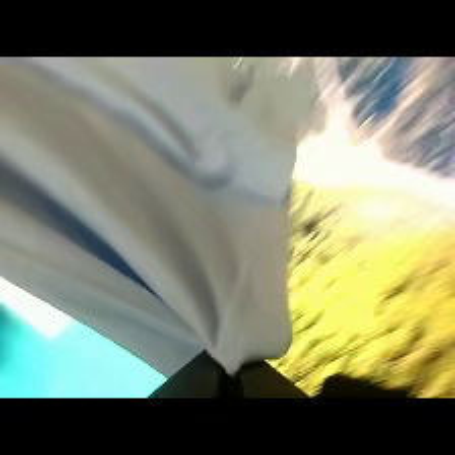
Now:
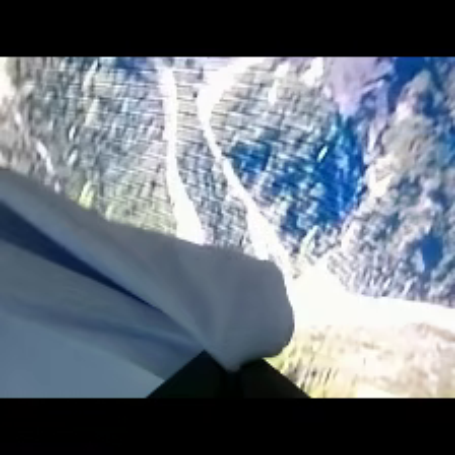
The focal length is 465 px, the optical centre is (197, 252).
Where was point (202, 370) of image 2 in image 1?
on the gripper
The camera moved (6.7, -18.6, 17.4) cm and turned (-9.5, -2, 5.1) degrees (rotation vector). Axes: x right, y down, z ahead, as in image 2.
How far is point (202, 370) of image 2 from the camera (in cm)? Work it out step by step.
Match in image 1: it moves with the camera, so can't triangulate
Estimated depth ≈ 15.6 cm
